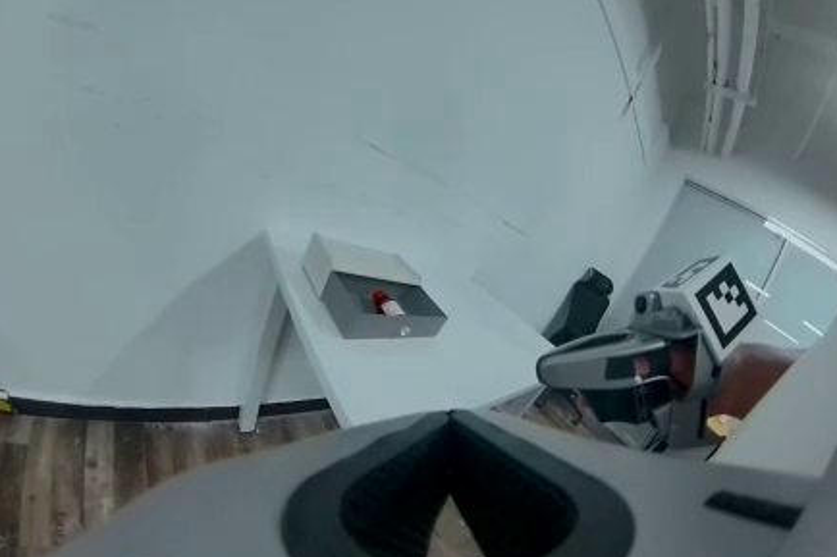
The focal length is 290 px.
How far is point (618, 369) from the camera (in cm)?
19.3
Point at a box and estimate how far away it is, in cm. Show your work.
Position in the image: (342, 272)
Opposite edges: (310, 280), (446, 316)
Apparent span = √((446 − 310)² + (316 − 280)²) = 141 px
Physical span ≈ 27.4 cm
Distance = focal length × physical span / apparent span = 290 × 27.4 / 141 = 56.4 cm
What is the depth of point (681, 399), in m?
0.180
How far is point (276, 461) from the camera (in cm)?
6.7
